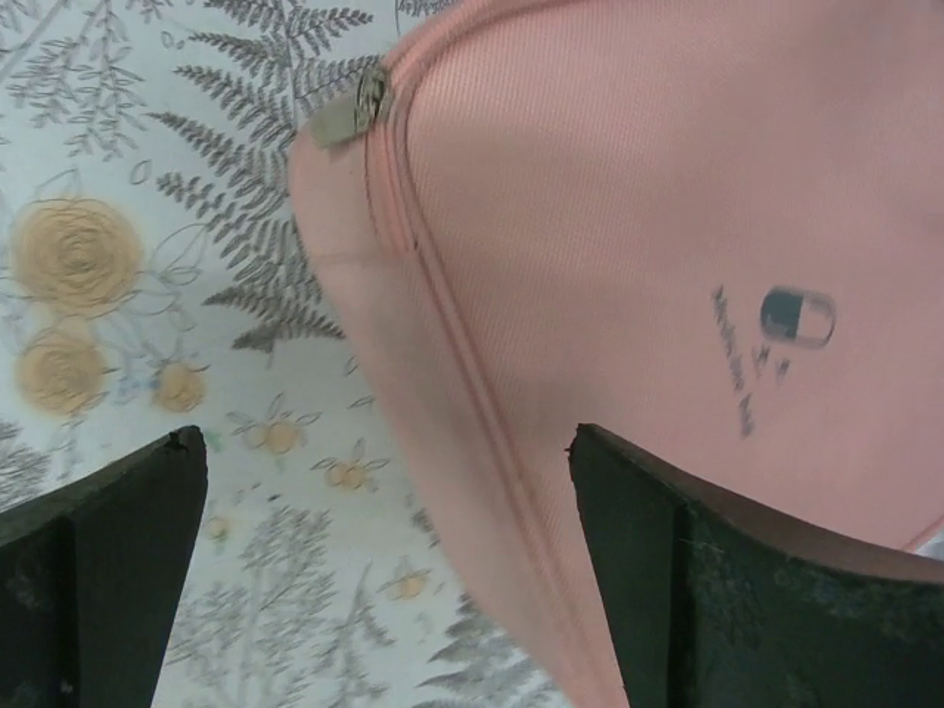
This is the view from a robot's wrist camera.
How far past the fingertips, in the pointing direction, is the pouch located at (634,195)? [millimeters] Digits only.
72
Where does the pouch located at (634,195) sit, left or right, with respect to the gripper?
right
